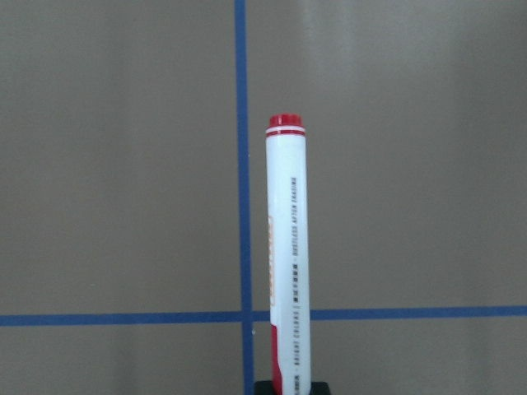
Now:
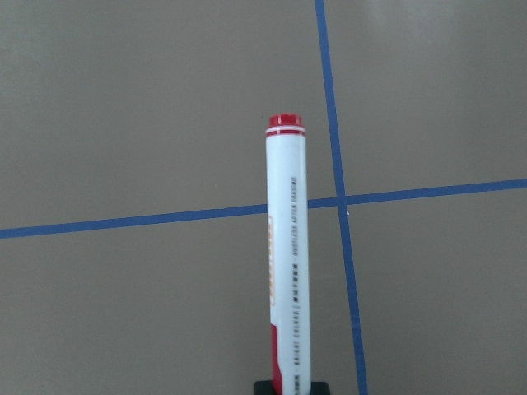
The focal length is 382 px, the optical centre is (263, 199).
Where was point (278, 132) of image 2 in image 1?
moved
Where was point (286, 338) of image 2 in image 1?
moved
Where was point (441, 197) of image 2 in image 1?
[368, 320]
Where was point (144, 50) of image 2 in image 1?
[15, 106]
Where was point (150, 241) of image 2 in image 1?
[7, 347]
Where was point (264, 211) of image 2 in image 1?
[151, 322]
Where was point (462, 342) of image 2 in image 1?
out of view
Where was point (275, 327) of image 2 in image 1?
moved
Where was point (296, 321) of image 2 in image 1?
moved
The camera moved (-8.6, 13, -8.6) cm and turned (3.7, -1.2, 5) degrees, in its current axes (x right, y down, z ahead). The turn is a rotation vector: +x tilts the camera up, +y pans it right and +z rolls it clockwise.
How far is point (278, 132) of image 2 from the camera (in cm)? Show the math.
Match in image 1: it moved, so can't triangulate
Estimated depth ≈ 14.2 cm
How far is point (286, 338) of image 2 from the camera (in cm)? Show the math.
Match in image 1: it moved, so can't triangulate
Estimated depth ≈ 13.9 cm
